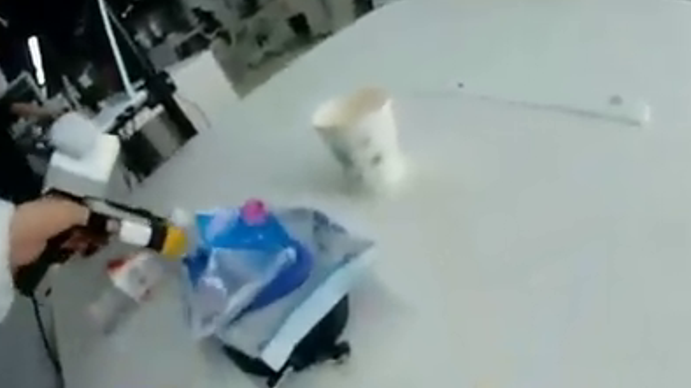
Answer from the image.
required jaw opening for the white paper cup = 2.3 inches
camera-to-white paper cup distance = 11.6 inches
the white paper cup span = 3.7 inches
